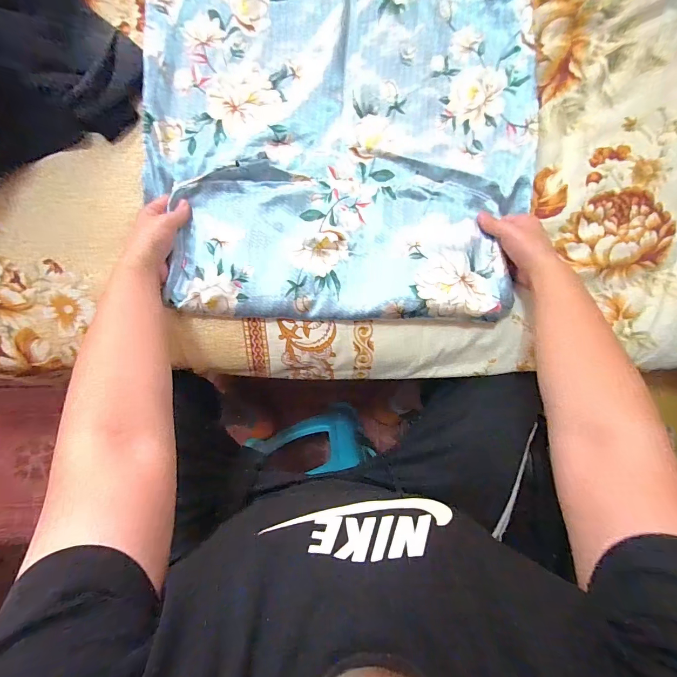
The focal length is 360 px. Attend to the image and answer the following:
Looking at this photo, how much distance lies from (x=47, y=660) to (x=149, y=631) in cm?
4.3

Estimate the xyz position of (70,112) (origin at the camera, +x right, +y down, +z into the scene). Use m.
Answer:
(-0.323, -0.271, 0.432)

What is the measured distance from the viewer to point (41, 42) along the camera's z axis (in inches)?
15.35

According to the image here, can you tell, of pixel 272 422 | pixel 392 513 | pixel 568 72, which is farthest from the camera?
pixel 272 422

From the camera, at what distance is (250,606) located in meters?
0.207

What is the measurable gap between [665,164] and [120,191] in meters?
0.681

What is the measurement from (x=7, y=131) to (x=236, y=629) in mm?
560

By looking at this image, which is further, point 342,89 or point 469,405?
point 469,405

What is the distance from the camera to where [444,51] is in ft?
1.606

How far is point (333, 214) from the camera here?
0.453 metres

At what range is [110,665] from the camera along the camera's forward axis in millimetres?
159

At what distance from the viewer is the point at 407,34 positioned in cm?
48.0

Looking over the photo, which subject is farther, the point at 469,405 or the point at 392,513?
the point at 469,405

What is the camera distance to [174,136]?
452 mm

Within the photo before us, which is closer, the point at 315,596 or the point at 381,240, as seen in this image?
the point at 315,596

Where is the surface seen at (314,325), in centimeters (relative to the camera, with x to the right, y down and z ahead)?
(-3.3, -1.6, 47.3)

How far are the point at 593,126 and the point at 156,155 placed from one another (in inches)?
21.59

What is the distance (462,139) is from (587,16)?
0.211m

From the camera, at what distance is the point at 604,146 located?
0.485m

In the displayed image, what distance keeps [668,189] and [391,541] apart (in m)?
0.544

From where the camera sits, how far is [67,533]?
8.13 inches

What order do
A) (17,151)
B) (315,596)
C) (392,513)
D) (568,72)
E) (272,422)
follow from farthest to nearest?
(272,422)
(568,72)
(17,151)
(392,513)
(315,596)

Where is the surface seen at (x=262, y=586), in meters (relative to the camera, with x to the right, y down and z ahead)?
(-0.049, 0.157, 0.221)
